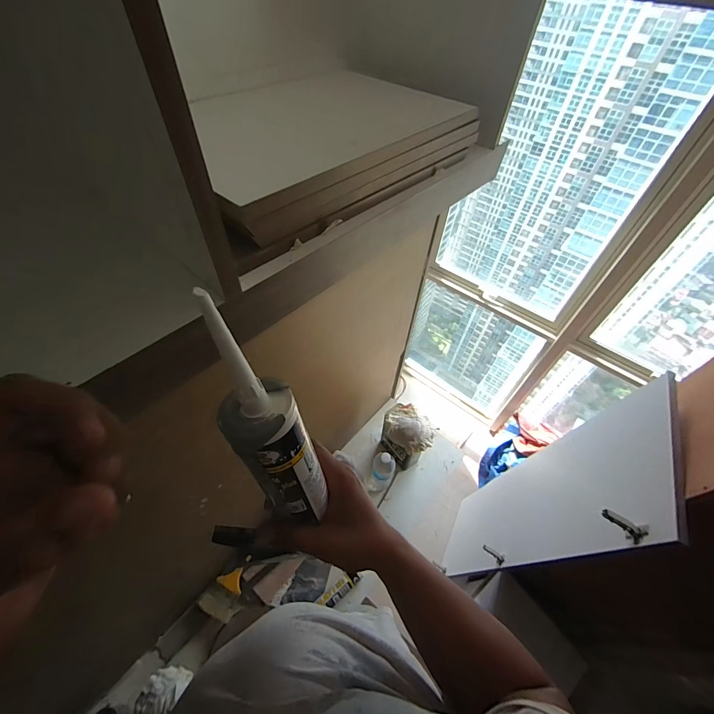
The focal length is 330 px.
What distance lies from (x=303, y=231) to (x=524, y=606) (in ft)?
5.043

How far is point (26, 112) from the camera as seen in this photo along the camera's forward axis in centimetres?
34.3

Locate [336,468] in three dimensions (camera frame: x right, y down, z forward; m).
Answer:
(-0.019, 0.105, 0.315)

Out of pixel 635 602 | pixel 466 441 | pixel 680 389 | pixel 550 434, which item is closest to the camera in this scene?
pixel 680 389

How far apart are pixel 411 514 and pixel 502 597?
0.476 metres

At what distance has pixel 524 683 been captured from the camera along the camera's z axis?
12.23 inches

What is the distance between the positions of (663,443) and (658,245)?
79.7cm

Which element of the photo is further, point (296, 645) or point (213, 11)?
point (213, 11)

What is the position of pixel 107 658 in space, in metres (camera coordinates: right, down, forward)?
(-0.630, 0.760, 0.841)

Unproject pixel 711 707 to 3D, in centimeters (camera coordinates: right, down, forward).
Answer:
(116.1, 114.8, 109.2)

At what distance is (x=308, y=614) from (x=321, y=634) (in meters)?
0.039

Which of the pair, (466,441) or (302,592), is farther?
(466,441)

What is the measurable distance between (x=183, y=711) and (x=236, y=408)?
0.334 meters

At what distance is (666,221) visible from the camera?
1.085m

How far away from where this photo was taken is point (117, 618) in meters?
0.826

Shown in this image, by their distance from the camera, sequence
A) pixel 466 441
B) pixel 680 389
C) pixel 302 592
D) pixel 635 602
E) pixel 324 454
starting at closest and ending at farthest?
pixel 324 454
pixel 680 389
pixel 302 592
pixel 635 602
pixel 466 441

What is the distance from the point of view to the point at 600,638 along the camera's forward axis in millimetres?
1185

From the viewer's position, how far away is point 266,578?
1.066 meters

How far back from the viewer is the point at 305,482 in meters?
0.263

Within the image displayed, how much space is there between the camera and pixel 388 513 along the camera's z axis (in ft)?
3.998

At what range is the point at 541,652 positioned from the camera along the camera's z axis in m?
1.185

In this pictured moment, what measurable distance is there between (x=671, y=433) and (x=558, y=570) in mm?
934
